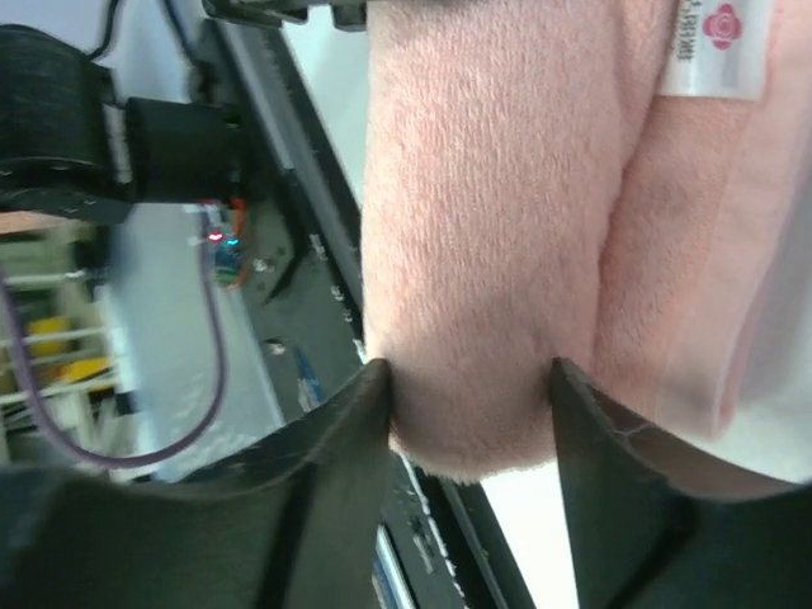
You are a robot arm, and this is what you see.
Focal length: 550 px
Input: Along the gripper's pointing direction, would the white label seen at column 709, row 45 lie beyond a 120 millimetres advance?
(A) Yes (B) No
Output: B
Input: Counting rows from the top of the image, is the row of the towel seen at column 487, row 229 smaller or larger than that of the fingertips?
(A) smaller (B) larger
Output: A
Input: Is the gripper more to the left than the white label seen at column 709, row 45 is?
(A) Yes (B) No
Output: A
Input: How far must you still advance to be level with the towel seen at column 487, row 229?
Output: 1.3 centimetres
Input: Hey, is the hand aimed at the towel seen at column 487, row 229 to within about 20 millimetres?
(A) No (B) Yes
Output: A
